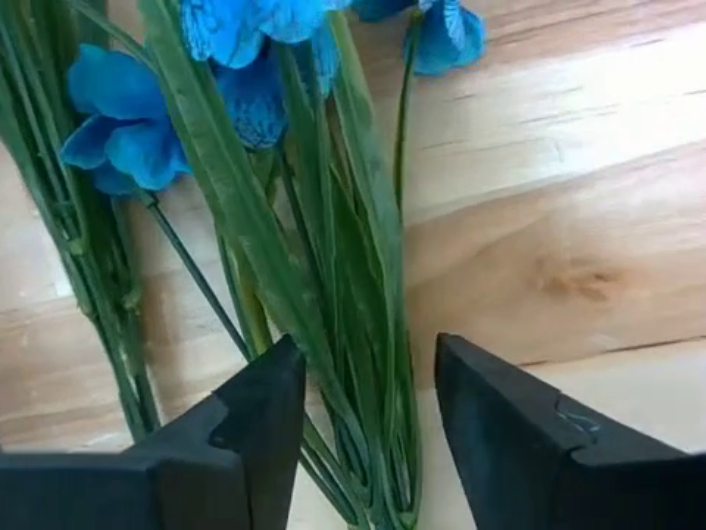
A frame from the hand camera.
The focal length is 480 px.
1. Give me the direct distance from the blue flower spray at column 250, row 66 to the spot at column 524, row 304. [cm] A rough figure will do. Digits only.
8
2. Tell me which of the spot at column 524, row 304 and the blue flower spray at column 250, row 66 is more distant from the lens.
spot at column 524, row 304
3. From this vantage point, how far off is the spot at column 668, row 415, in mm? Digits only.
106
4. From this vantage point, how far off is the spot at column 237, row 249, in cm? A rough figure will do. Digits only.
10
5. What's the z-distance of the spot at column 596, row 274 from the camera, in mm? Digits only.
104
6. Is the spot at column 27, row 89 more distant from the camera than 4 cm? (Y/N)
Y
